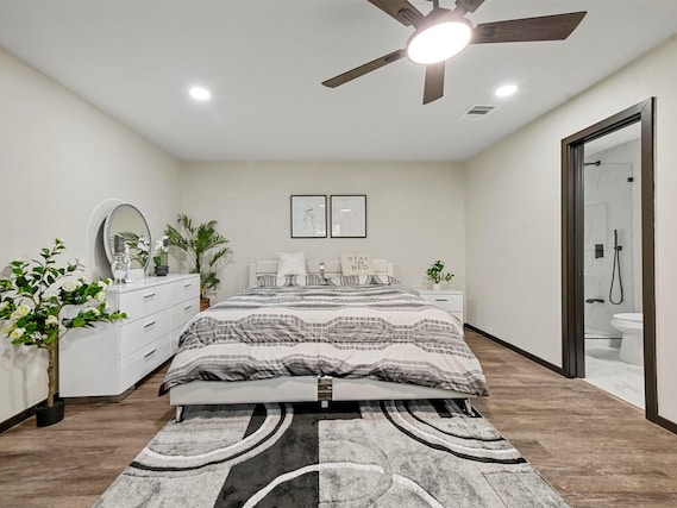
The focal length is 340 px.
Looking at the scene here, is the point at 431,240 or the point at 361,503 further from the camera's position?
the point at 431,240

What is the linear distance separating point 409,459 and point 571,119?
10.0 feet

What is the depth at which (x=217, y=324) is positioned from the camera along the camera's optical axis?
7.74ft

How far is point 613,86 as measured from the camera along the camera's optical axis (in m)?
2.63

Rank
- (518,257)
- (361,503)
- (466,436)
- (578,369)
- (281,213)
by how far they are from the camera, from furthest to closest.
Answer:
(281,213)
(518,257)
(578,369)
(466,436)
(361,503)

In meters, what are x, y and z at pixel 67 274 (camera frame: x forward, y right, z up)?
(2.53, -2.13, -0.16)

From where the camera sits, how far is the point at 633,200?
450cm

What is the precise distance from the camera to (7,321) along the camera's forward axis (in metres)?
2.07

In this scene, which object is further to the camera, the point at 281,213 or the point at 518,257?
the point at 281,213

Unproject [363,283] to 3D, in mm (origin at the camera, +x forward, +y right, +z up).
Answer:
(4361, 312, -385)

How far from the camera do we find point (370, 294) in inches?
133

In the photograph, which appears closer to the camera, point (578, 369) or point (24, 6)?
point (24, 6)

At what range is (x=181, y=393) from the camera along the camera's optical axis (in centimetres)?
216

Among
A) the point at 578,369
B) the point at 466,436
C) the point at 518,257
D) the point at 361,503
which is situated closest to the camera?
the point at 361,503

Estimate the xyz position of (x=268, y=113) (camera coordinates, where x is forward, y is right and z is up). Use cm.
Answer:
(313, -67, 132)

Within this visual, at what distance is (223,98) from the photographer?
279 centimetres

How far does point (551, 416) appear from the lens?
7.62 feet

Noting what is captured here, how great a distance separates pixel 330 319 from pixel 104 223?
233 cm

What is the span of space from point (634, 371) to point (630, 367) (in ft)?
0.53

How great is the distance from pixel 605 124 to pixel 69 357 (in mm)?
4424

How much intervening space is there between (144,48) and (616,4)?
2.72 meters

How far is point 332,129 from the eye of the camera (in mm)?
3583

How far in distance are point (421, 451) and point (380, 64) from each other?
208cm
